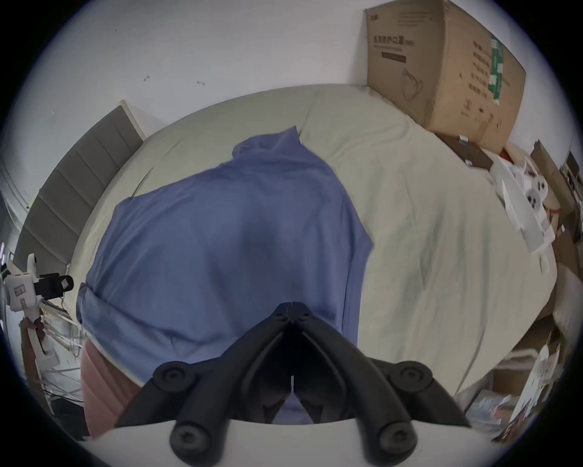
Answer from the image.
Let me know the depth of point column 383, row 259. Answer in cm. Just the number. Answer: 19.3
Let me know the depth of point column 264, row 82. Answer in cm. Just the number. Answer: 69.1
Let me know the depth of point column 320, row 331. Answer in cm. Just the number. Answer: 7.1
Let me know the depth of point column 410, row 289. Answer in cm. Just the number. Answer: 16.8
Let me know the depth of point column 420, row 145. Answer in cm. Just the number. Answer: 31.1
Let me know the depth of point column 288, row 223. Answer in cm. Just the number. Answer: 22.9
